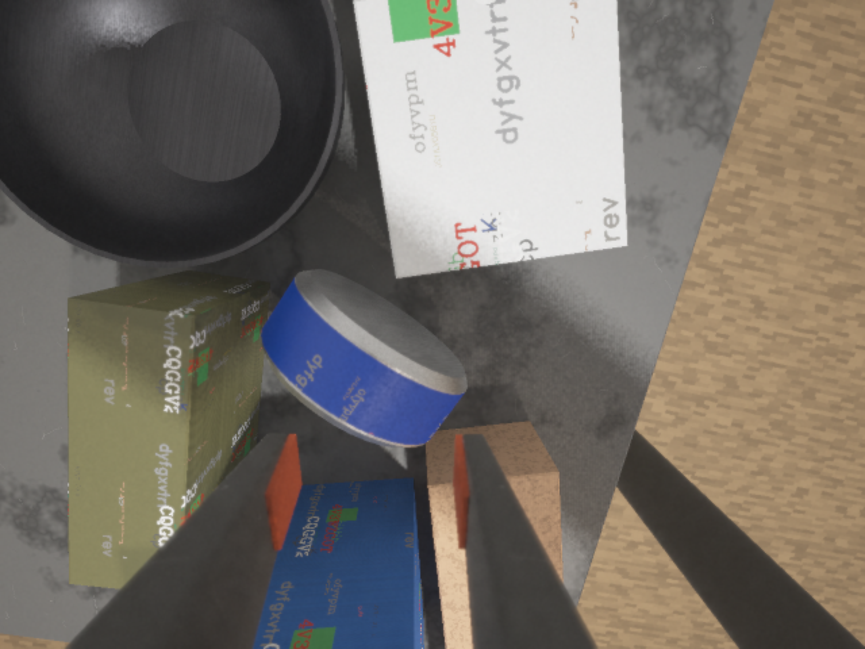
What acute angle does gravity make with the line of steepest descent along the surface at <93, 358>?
About 90 deg
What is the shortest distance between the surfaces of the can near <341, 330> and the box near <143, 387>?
About 1.1 cm
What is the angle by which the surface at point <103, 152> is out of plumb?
About 50 deg
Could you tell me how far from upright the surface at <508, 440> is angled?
About 0 deg
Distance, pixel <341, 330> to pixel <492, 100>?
About 9.6 cm
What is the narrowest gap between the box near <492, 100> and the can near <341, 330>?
About 1.8 cm
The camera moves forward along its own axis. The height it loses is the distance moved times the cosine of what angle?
About 13 deg
